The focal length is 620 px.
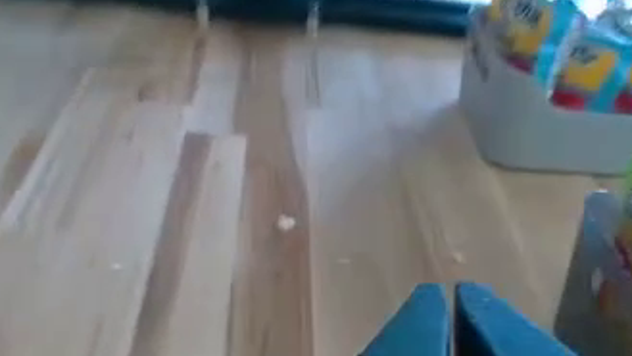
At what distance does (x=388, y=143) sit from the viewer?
482 mm

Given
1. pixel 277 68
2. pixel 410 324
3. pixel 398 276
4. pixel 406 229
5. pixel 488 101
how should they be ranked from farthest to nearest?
1. pixel 277 68
2. pixel 488 101
3. pixel 406 229
4. pixel 398 276
5. pixel 410 324

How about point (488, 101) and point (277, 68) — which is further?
point (277, 68)

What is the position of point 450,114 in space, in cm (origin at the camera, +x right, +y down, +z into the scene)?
(11.7, -5.4, 53.0)

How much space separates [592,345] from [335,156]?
231 mm

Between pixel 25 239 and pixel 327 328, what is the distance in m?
0.174

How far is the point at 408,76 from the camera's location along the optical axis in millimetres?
584

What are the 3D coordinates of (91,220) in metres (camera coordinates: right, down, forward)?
(-0.129, 0.025, 0.381)

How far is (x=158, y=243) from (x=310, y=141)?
14.9cm

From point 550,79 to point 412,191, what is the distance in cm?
12.8

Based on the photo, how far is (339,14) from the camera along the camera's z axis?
2.156 ft

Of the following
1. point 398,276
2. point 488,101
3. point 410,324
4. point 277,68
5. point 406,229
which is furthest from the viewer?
point 277,68

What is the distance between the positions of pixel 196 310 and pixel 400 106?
0.903ft

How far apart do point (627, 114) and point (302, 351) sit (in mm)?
307

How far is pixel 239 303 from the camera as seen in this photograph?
33.8cm

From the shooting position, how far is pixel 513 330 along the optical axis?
80 mm

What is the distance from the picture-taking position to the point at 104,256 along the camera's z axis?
0.357m

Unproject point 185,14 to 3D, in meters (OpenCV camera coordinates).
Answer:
(-0.125, -0.160, 0.640)

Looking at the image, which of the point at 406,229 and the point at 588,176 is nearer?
the point at 406,229

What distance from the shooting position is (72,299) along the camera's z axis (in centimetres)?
33.1

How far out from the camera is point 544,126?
1.480 feet

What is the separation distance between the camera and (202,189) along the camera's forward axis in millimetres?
415

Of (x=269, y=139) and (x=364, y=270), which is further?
(x=269, y=139)
